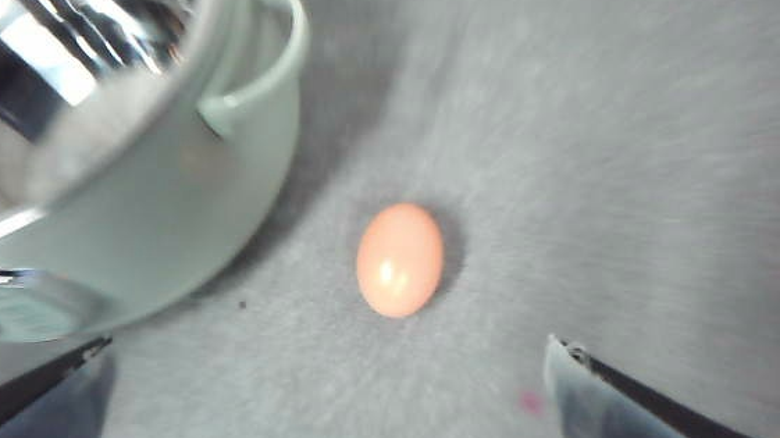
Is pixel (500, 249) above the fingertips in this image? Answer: yes
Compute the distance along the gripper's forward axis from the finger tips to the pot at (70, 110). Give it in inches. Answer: about 11.3 inches
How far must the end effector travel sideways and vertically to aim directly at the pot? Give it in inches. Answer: left by 6.9 inches; up by 0.0 inches
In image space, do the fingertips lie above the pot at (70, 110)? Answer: no
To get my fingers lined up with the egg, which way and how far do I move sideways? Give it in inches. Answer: right by 1.0 inches
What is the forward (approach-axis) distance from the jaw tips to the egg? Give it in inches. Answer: about 6.3 inches
